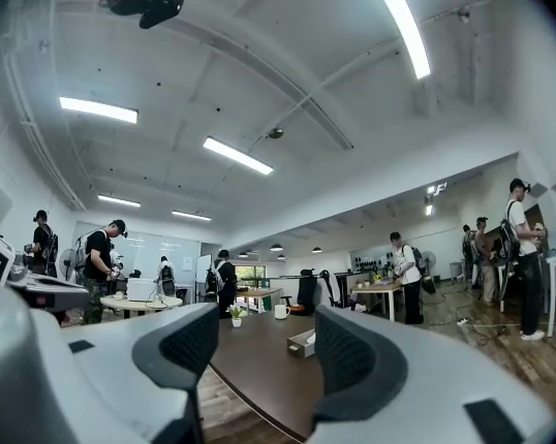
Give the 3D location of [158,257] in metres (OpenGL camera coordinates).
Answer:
(-3.970, -1.160, -4.286)

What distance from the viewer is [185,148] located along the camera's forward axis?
2.90 metres

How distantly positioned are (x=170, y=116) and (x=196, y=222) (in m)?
4.02

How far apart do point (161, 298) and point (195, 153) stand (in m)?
3.00

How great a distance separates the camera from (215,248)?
5.92 meters

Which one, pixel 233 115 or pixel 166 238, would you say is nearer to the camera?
pixel 233 115

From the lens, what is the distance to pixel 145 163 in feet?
10.04

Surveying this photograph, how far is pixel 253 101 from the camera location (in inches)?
84.18

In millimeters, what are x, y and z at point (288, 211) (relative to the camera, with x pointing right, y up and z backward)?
(273, 274, -3895)

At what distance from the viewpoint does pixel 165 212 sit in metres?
4.79

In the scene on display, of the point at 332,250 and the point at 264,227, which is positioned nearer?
the point at 264,227

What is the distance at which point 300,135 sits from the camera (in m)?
2.85

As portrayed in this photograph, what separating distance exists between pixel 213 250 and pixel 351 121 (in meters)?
5.98

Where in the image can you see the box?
(302, 344)

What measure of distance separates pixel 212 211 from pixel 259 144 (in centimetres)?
382.1

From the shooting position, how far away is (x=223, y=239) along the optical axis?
595.3 cm

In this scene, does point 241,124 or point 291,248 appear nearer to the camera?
point 241,124

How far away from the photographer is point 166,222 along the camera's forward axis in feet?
15.55
